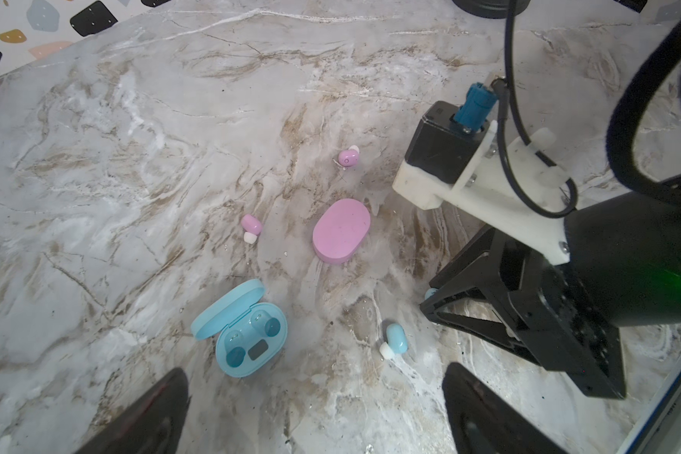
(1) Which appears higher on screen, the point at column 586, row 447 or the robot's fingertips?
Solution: In the shot, the robot's fingertips appear higher than the point at column 586, row 447.
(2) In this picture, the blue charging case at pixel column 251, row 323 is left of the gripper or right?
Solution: To grasp the blue charging case at pixel column 251, row 323, the jaws have to slide left.
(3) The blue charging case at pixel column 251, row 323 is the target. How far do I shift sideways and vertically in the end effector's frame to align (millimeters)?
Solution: In the tool frame, pointing the fingers straight at the blue charging case at pixel column 251, row 323 calls for a shift of 49 mm left and 66 mm down.
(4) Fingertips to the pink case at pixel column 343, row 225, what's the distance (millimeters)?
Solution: The distance separating the pink case at pixel column 343, row 225 from the fingertips is 148 mm.
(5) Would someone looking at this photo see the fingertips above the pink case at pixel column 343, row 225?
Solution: No.
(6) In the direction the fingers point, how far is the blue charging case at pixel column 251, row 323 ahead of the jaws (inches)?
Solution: Along where the gripper points, the separation between its tips and the blue charging case at pixel column 251, row 323 is 3.8 in.
